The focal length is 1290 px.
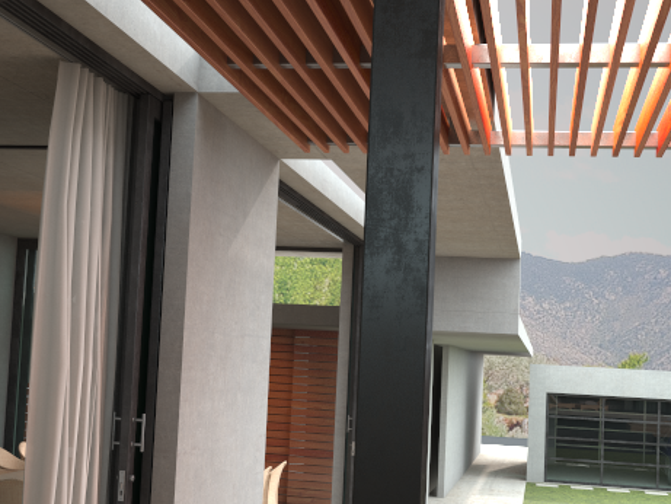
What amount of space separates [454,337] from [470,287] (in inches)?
126

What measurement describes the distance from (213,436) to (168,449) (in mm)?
739

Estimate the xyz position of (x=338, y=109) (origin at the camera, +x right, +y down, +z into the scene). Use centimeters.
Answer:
(1, -68, 615)

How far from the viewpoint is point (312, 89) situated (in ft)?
18.3

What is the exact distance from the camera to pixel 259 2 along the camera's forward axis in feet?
14.4

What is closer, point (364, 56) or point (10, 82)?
point (364, 56)

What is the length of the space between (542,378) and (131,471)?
25602 millimetres

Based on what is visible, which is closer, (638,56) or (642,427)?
(638,56)

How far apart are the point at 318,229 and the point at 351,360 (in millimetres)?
1936

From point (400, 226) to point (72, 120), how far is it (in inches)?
152

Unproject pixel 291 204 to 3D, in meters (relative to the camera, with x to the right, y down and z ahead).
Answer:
(-0.39, -0.42, 11.38)

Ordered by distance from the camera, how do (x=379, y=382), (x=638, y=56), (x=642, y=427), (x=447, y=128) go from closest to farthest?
(x=379, y=382) < (x=638, y=56) < (x=447, y=128) < (x=642, y=427)

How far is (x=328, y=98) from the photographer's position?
19.2 feet

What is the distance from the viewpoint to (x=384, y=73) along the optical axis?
243cm

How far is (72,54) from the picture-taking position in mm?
5743

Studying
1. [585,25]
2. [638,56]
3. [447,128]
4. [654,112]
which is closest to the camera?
[585,25]

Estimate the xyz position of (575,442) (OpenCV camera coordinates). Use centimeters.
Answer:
(565, 449, 3117)

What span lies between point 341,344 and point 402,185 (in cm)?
1242

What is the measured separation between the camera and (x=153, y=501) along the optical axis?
6.52 meters

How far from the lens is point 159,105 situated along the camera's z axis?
264 inches

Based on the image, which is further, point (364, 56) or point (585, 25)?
point (364, 56)

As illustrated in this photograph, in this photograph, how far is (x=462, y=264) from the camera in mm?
16066

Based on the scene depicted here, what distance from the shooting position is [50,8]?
16.8ft
